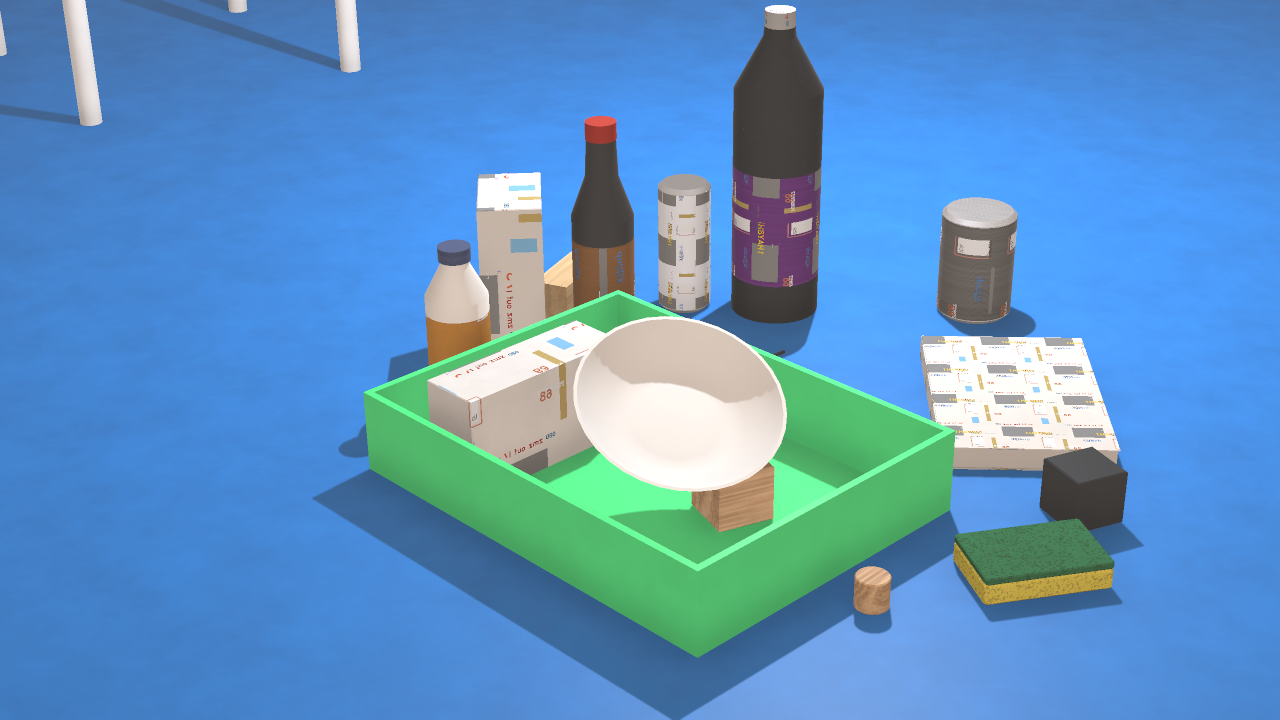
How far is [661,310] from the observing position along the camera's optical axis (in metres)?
1.768

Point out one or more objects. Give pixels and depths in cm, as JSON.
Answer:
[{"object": "cylinder", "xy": [872, 590], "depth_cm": 143.6}, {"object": "bottle", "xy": [602, 220], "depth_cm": 178.9}]

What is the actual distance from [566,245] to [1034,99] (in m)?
0.779

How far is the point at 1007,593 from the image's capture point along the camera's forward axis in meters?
1.454

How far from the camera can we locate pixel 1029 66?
8.755 feet

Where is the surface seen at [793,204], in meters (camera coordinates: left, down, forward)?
(-0.150, -0.152, 1.862)

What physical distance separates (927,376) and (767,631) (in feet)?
1.390

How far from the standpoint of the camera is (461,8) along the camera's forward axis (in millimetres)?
2967

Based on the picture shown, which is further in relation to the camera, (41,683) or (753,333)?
(753,333)

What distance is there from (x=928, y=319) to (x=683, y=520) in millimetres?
468

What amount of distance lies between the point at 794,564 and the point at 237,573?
1.447 ft

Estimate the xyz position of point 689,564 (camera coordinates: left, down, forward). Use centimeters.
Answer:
(-3.6, 14.8, 137.4)

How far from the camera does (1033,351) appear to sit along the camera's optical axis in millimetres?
1804

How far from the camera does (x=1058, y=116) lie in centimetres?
247.6

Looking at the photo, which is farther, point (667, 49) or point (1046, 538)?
point (667, 49)

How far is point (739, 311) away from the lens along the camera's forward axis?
193.2cm

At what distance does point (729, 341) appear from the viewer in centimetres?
159.9

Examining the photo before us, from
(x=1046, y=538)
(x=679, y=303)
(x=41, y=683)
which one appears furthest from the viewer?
(x=679, y=303)
